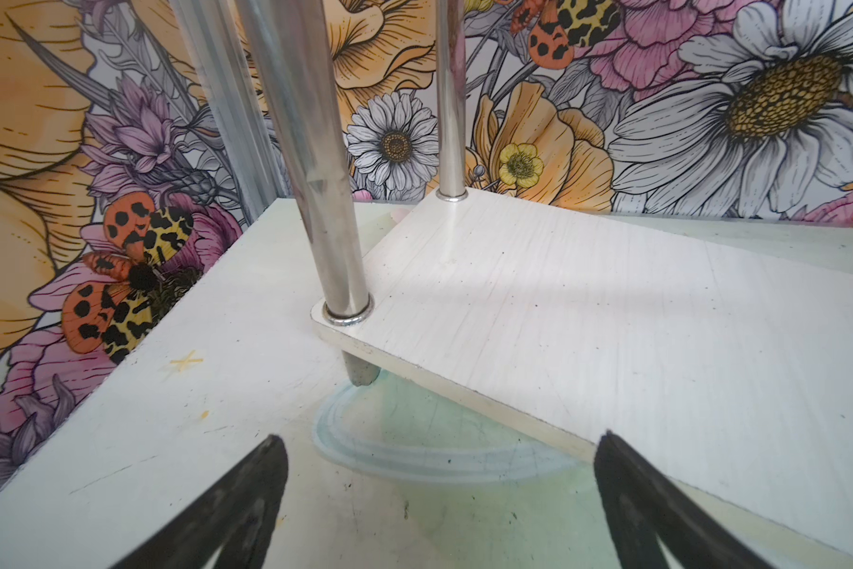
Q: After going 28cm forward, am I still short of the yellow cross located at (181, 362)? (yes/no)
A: No
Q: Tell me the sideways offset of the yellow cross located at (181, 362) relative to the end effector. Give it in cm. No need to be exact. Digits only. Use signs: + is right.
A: -20
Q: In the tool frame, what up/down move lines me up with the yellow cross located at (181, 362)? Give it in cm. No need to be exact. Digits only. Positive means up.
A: -8
